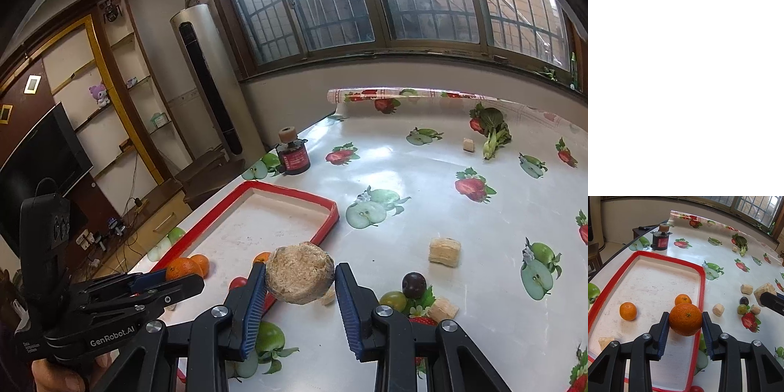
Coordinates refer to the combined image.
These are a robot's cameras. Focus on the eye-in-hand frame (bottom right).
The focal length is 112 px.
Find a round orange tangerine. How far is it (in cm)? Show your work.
Location: (685, 319)
Opposite edges: (668, 319), (702, 319)
Span in the image = 702 − 668 = 34 px
Actual span ≈ 3.4 cm
Distance from the camera = focal length × actual span ÷ span in the image = 112 × 3.4 ÷ 34 = 11.2 cm
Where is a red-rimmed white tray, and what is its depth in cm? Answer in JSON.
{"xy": [701, 283], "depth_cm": 27.8}
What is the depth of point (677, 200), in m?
1.05
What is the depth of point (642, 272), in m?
0.28
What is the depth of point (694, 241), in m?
0.47
